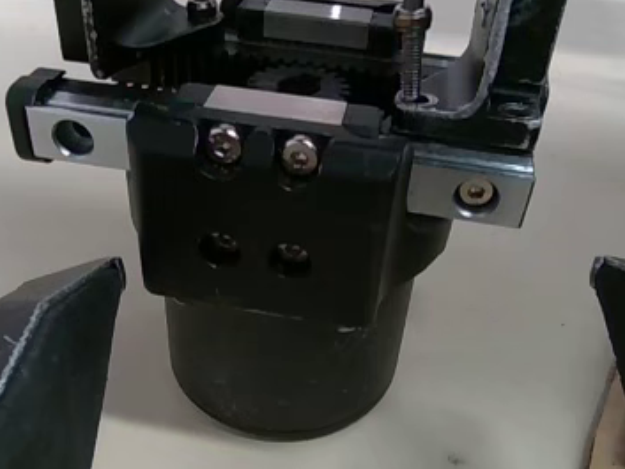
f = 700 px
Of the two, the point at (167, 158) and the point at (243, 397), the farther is the point at (243, 397).
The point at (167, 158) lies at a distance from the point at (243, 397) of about 51 mm.
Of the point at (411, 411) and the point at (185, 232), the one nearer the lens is the point at (185, 232).
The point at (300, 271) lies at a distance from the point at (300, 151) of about 18 mm.
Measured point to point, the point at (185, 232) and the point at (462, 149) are 38 mm apart.
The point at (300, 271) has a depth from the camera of 95 mm.
